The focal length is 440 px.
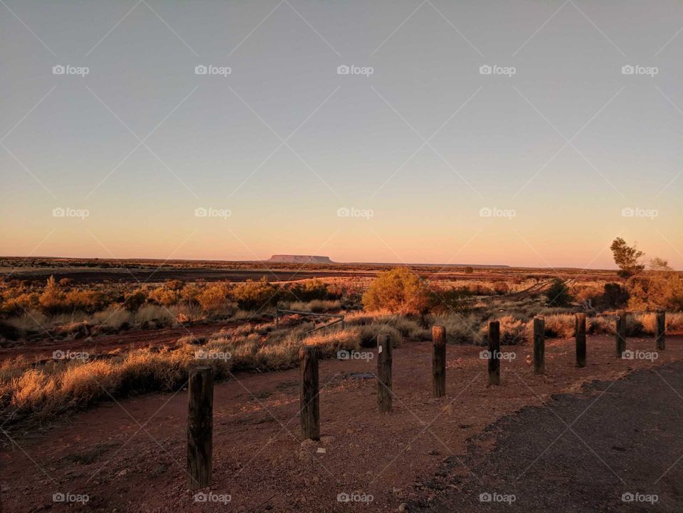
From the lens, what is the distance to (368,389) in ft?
29.1

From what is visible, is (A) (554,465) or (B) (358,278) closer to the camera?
(A) (554,465)

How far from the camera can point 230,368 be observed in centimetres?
1095

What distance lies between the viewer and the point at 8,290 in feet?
87.9

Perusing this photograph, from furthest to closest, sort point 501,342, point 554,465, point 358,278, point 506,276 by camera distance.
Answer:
point 506,276 → point 358,278 → point 501,342 → point 554,465

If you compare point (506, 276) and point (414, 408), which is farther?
point (506, 276)

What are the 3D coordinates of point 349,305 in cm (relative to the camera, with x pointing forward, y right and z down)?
(2791, 52, 312)

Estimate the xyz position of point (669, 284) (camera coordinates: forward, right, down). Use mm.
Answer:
(22484, 16961, 1452)

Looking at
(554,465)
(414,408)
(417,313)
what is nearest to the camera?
(554,465)

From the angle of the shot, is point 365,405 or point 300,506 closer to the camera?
point 300,506

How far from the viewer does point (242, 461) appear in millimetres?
5078

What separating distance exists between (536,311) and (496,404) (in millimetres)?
17467

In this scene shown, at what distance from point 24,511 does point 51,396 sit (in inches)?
156

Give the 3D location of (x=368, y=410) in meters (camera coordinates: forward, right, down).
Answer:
(7.11, 0.45, 2.52)

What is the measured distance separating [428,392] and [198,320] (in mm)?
14713

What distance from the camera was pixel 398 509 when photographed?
3.94 metres

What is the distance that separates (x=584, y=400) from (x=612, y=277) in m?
75.5

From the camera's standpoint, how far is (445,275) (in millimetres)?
79875

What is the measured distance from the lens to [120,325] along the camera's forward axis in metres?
18.7

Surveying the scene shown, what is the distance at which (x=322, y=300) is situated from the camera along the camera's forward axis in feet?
98.1

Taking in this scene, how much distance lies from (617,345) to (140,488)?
11.2 metres

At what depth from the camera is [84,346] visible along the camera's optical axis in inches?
571

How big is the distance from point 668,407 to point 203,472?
7356mm
